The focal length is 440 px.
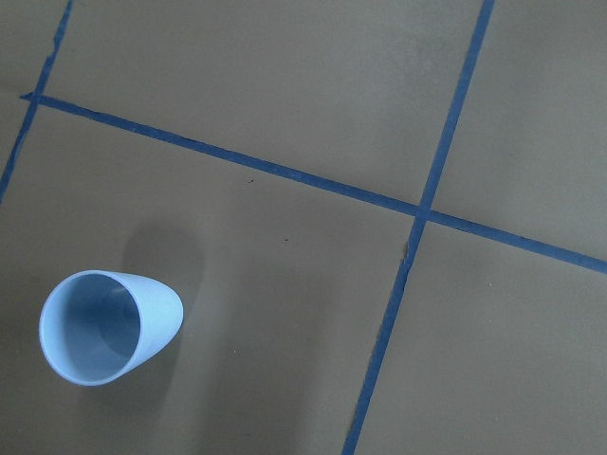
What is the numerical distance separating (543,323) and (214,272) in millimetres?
290

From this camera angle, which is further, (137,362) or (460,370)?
(460,370)

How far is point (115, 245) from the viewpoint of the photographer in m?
0.417

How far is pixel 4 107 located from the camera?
44.5 cm

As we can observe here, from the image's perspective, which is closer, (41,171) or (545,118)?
(545,118)

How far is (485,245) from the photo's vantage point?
0.383 meters

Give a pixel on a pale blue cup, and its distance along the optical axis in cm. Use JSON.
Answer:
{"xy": [100, 327], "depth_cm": 36.8}

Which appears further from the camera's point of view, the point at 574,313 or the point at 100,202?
the point at 100,202

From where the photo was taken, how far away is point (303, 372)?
1.272ft

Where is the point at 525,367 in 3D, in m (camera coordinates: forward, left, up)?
(0.369, -0.187, -0.119)

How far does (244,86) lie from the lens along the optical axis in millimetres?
420

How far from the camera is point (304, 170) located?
406 mm

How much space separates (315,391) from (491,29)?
36.3 centimetres

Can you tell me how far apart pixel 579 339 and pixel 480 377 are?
89mm

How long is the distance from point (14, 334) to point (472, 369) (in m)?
0.424

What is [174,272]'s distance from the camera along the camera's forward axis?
16.09 inches

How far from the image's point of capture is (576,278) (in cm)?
37.2

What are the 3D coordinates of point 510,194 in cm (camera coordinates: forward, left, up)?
(38.5, -18.1, 2.7)
